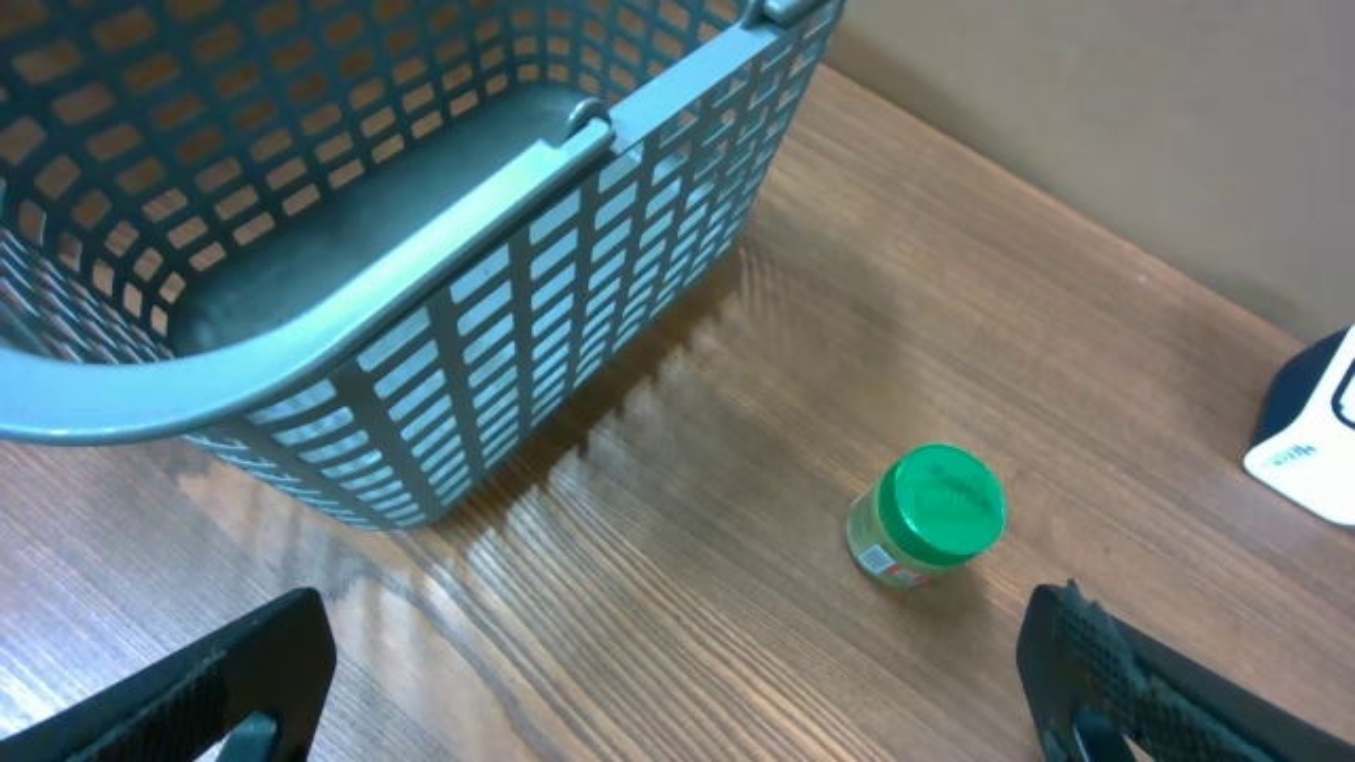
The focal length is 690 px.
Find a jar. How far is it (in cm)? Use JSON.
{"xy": [928, 517], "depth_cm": 37.5}
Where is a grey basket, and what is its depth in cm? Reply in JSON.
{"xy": [365, 208], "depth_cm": 50.9}
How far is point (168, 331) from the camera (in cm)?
43.9
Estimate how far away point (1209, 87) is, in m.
0.517
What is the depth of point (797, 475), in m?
0.469
